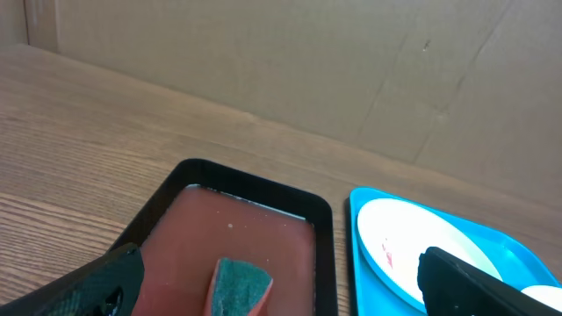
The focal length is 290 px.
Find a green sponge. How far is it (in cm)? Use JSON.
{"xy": [239, 287], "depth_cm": 23.3}
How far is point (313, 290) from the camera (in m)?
0.283
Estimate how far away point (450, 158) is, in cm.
63.7
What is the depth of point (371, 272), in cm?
32.4
